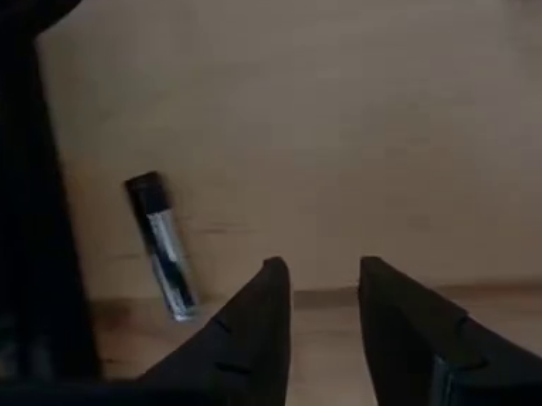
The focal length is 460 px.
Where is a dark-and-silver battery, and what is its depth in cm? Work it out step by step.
Pixel: (162, 267)
Edge pixels: (142, 174), (185, 320)
Size in the image = sqrt((185 - 142)**2 + (320 - 174)**2) = 152 px
True size ~ 4.7 cm
Depth = focal length * true size / size in the image = 460 * 4.7 / 152 = 14.2 cm
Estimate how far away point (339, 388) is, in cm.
13.3
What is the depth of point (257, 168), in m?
0.128
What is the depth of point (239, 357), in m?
0.063
